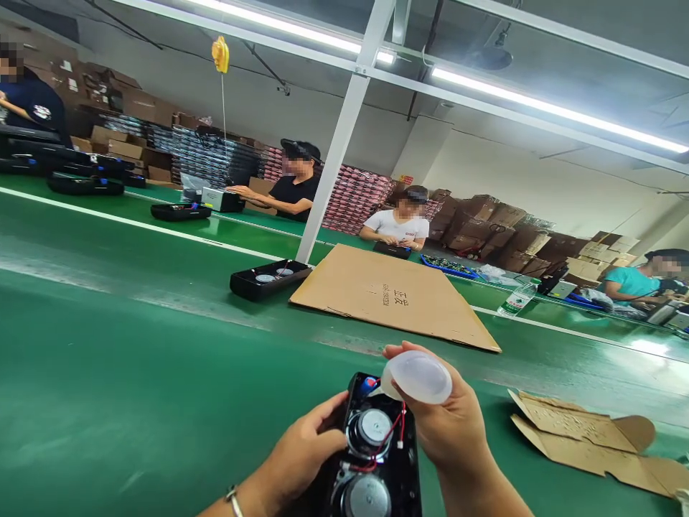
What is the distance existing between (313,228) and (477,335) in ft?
2.273

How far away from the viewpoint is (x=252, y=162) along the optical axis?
377.9 cm

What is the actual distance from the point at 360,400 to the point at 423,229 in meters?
1.425

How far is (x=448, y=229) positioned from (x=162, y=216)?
204.64 inches

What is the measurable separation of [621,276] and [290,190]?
2.967 m

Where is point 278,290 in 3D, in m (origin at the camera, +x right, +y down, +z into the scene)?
(-0.180, 0.118, 0.645)

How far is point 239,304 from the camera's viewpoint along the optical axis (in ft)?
1.934

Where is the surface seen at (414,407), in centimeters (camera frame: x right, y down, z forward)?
(6.2, 17.4, 19.2)

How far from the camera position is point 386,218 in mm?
1500

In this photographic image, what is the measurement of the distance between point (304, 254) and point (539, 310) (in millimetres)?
1597

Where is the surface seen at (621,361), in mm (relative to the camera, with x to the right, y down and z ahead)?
(1033, 511, 736)

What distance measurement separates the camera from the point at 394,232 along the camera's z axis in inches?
59.72

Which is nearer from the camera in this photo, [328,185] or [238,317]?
[238,317]

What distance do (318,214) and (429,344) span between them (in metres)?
0.611

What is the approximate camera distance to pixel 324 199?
2.396 feet

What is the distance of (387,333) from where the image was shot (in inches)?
23.14

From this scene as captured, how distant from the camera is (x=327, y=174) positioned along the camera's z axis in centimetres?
69.7

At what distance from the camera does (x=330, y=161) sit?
2.218 feet

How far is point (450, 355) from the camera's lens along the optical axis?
56.5cm
